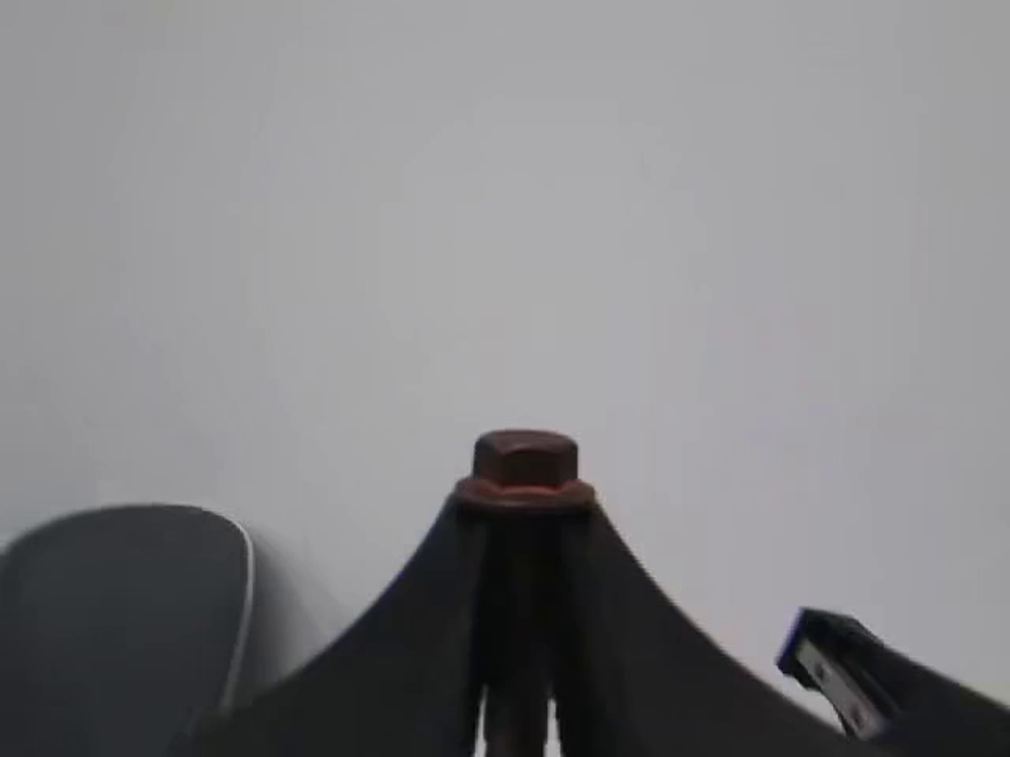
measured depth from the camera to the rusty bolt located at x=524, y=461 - 10.4 cm
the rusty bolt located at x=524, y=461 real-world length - 1.5 cm
